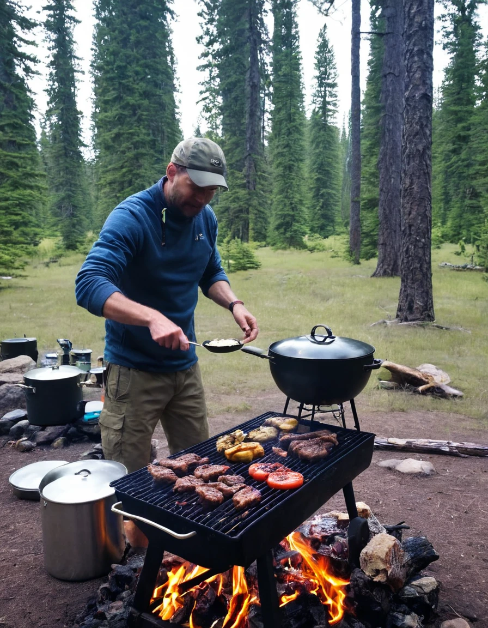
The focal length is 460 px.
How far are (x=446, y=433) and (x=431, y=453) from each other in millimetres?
647

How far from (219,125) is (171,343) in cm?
2751

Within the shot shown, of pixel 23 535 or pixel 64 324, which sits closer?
pixel 23 535

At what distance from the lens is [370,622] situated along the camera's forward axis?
7.23ft

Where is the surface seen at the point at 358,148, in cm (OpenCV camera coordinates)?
(479, -693, 1916)

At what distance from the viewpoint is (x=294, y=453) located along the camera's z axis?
7.65ft

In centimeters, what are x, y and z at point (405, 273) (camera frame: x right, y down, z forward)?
(338, -84, 960)

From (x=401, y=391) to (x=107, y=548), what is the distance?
4.80 m

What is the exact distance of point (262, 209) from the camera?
24156 mm

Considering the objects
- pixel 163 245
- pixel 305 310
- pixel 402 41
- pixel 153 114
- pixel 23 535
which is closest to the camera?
pixel 163 245

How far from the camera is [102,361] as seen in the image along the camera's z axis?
720cm

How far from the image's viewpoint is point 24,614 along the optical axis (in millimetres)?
2480

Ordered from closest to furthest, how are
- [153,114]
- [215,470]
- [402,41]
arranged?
[215,470] < [402,41] < [153,114]

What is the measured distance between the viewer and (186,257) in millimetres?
2834

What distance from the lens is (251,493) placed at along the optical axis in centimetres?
193

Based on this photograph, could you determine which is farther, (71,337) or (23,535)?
(71,337)

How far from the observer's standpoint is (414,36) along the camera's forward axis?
8.98m

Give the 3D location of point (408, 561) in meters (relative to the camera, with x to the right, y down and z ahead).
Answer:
(0.90, 1.35, 2.50)

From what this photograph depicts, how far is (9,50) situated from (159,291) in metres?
19.1

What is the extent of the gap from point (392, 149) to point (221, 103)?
42.8 feet

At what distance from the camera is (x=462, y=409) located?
5742 millimetres

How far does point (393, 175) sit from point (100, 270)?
14544 mm

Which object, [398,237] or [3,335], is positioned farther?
[398,237]
